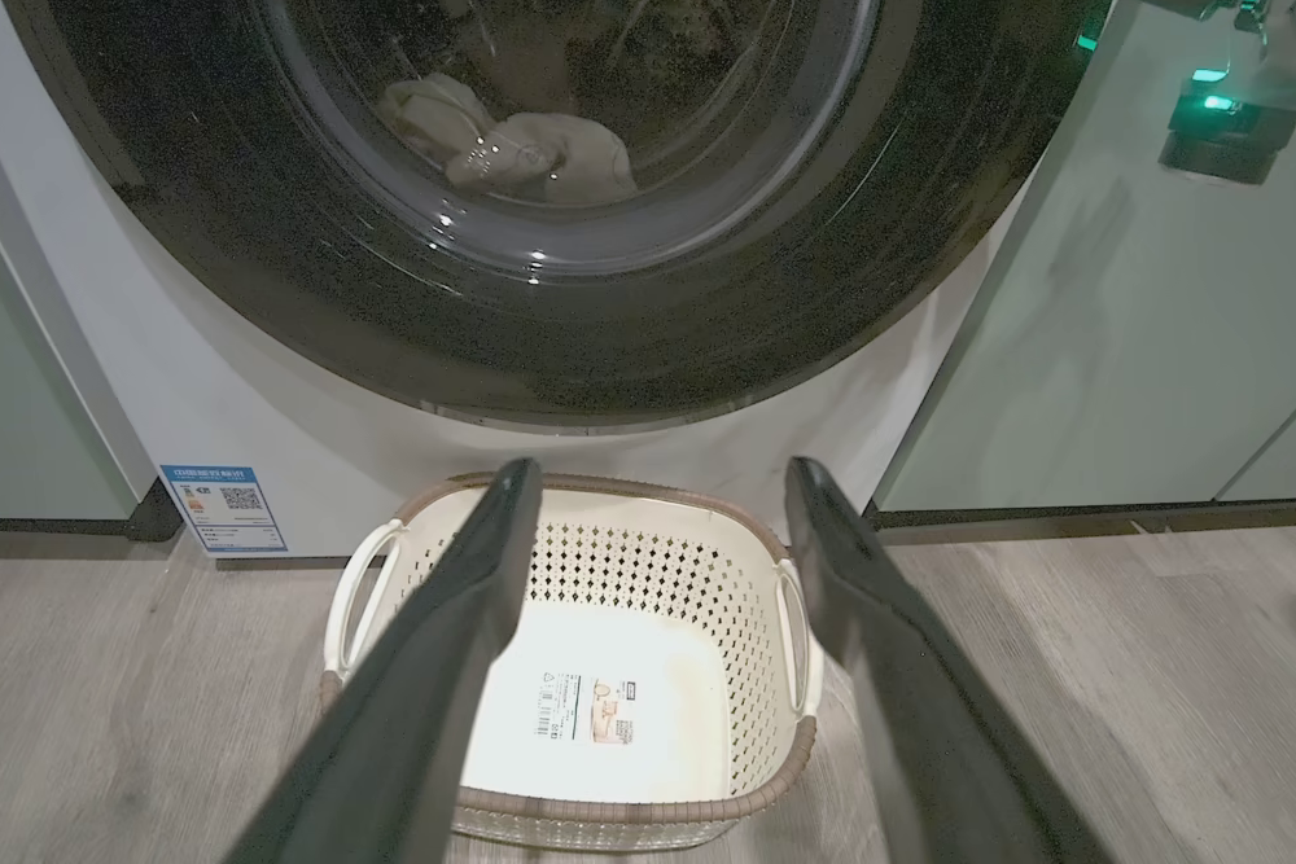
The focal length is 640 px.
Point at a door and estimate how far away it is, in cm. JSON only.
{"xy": [355, 294], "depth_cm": 35.9}
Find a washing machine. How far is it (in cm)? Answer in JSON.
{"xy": [162, 359], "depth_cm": 39.4}
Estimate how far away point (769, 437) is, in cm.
50.6
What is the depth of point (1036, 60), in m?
0.288
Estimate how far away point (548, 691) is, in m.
0.499
